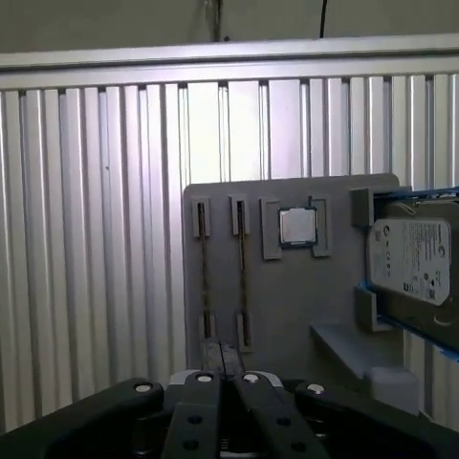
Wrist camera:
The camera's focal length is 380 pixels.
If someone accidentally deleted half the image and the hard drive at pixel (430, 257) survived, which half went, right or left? left
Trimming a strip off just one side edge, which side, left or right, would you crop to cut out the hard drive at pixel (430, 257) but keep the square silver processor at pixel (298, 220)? right
